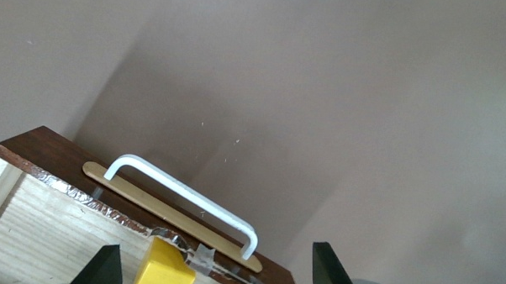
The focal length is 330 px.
[request] Say whether I should move up or down, in my camera's view, to point at the block at (x=161, y=279).
[reply] Down
[request] What's the depth to the handle at (x=182, y=194)? No need to be exact.
[reply] 31 cm
[request] Depth reading at the block at (x=161, y=279)? No need to be exact.
[reply] 31 cm
[request] am I lined up on the handle at (x=182, y=194) to within 2 cm
Reply YES or NO.
[reply] NO
[request] State the lateral offset of the block at (x=161, y=279) with respect to the gripper tips. No need to be exact.
[reply] 6 cm left
